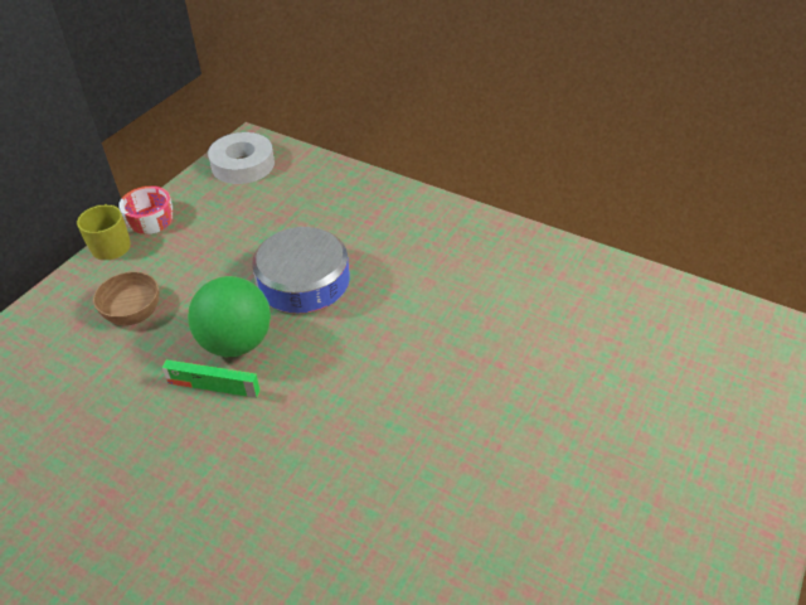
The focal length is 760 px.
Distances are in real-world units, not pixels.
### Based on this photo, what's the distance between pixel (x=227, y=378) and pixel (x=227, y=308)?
approx. 6cm

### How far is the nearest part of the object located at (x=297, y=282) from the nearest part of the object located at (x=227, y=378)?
approx. 8cm

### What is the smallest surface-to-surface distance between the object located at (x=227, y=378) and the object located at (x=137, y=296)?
approx. 7cm

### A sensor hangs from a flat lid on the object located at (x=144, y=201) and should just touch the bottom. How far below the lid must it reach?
approx. 2cm

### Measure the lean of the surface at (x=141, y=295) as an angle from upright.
approx. 90 degrees

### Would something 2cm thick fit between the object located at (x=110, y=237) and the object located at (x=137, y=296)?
yep

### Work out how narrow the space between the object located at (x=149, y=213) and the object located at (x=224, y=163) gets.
approx. 6cm

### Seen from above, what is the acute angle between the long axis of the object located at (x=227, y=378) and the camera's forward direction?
approx. 78 degrees

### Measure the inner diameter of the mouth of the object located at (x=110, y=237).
approx. 4cm

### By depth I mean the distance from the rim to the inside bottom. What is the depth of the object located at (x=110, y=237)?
approx. 3cm

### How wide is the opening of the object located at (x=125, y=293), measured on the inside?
approx. 5cm

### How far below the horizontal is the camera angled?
approx. 46 degrees

